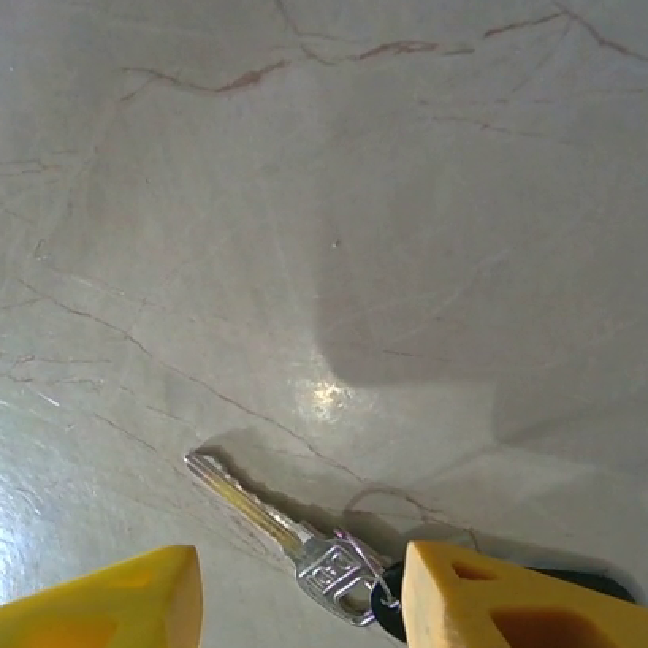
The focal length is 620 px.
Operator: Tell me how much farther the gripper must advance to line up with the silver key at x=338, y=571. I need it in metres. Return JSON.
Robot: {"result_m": 0.031}
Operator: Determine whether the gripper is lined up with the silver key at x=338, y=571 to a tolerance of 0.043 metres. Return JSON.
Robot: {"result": true}
